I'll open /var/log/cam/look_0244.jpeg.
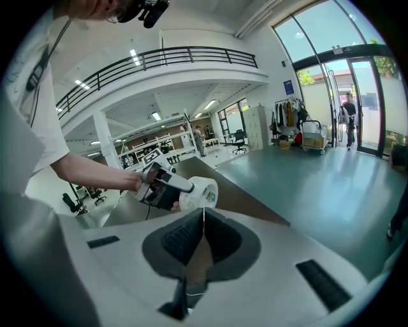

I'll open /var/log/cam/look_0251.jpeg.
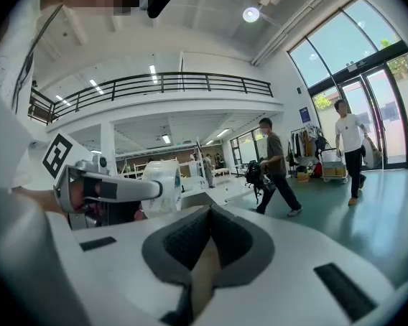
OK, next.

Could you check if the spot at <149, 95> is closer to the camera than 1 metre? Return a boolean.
False

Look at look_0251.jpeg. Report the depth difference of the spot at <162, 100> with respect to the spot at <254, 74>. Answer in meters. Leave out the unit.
-1.02

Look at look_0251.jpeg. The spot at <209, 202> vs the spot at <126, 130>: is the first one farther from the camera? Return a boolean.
False

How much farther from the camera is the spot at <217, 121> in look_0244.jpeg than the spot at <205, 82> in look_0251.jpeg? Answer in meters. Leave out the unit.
2.58

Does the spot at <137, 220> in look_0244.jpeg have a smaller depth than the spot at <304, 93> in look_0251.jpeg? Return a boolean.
True

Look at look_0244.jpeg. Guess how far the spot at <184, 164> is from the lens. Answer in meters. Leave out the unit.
1.11

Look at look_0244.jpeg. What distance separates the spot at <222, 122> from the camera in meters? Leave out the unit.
5.19

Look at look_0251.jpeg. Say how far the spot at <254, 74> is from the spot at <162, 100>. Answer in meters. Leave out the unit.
3.70

